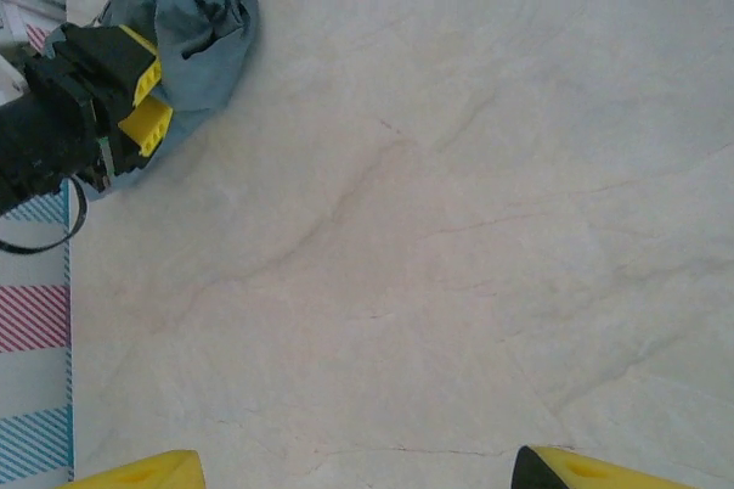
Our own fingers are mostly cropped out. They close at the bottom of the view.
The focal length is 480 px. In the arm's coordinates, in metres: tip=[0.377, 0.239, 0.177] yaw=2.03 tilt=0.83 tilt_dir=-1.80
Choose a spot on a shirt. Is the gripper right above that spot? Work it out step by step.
Shirt: at (204, 54)
Going straight down, the gripper lands at: (588, 376)
Gap right in the image ≈ -0.239 m
Gap up in the image ≈ 0.216 m
Image right, in the arm's axes = (cos(yaw), sin(yaw)) = (cos(2.03), sin(2.03)) = (-0.443, 0.896)
Image up, in the arm's axes = (-sin(yaw), cos(yaw)) = (-0.896, -0.443)
Move = gap right × image right + gap up × image up = -0.239 × (-0.443, 0.896) + 0.216 × (-0.896, -0.443) = (-0.088, -0.310) m
Target = tip + move = (0.377, 0.239) + (-0.088, -0.310) = (0.289, -0.071) m
Distance to move = √((-0.088)² + (-0.310)²) = 0.322 m
Lined up (within 0.02 m)? 0.322 ≥ 0.02, so no
